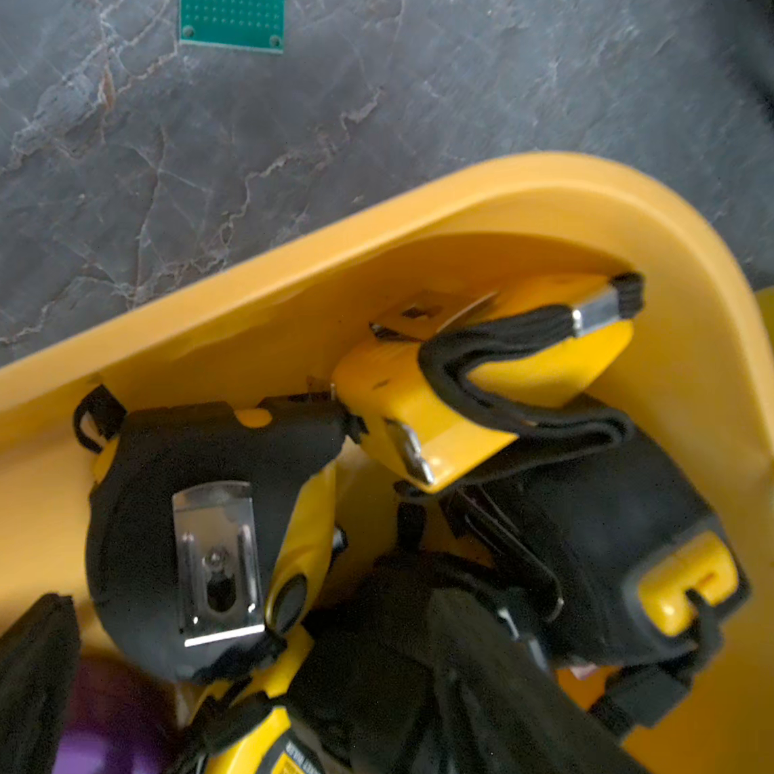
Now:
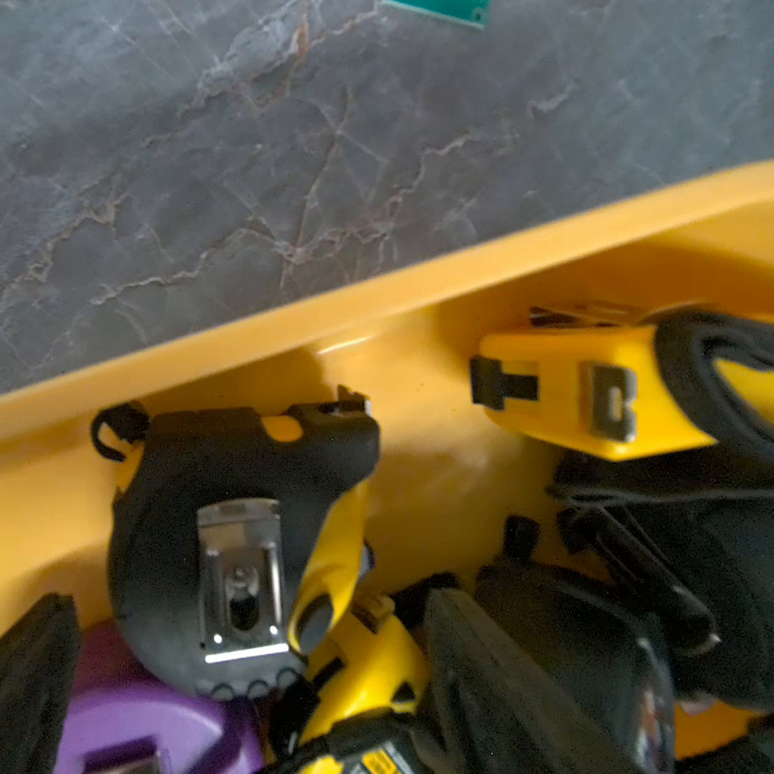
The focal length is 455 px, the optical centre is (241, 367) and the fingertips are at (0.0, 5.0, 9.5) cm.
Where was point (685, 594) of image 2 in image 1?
[535, 562]
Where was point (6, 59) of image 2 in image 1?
out of view
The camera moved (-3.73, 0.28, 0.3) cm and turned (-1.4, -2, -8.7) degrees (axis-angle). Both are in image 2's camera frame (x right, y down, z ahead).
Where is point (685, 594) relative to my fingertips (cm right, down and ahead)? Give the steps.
Same point in image 1: (535, 562)
Lens distortion: small
With the camera's turn undone = (535, 562) rotated by (1.4, 2, 8.7) degrees = (522, 597)
Disparity in x = 522 - 685 = -163 px
Pixels from centre = 522 - 241 = 281 px
Depth = (focal length * move right - pixels from centre * move ahead) / disparity = (455 * (-3.73) - 281 * 0.3) / (-163) = (-1697.15 - 84.3) / (-163) = -1781.45 / (-163) = 10.9 cm
Right of the camera ~ 10.7 cm
Down from the camera ~ 5.1 cm
Offset = (right, down, depth) - fingertips = (10.7, 5.1, 10.9) - (0.0, 5.0, 9.5) = (10.7, 0.1, 1.4) cm
Would the fingertips close on that exact spot? no
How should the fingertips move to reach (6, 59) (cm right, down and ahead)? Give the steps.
Same point in image 1: out of view, so can't triangulate
Depth by eye ~ 11.7 cm
Right of the camera ~ -6.1 cm
Down from the camera ~ -7.4 cm
Offset = (right, down, depth) - fingertips = (-6.1, -7.4, 11.7) - (0.0, 5.0, 9.5) = (-6.1, -12.4, 2.2) cm
Would the fingertips close on that exact spot? no
